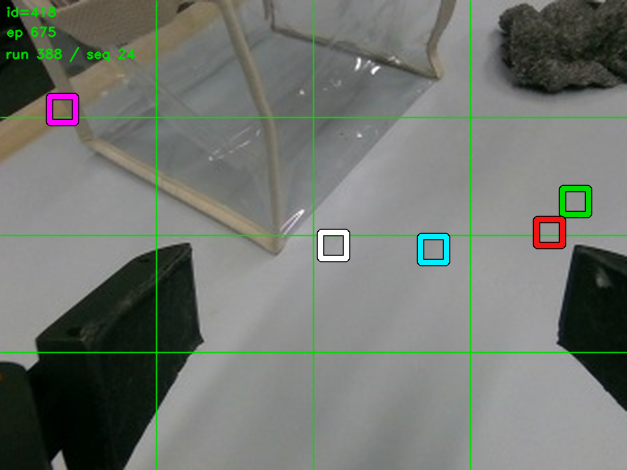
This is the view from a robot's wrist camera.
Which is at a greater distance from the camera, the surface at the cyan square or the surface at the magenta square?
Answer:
That's the surface at the magenta square.
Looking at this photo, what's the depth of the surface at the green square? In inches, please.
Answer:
It's about 11.7in away.
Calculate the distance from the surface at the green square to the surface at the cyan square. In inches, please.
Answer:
It comes to 4.6in.
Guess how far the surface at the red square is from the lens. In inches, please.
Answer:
11.2in or so.
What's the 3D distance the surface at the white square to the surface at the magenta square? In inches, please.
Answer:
Best guess: 12.5in.
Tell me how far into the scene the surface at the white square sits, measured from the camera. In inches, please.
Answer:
Maybe 11.6in.
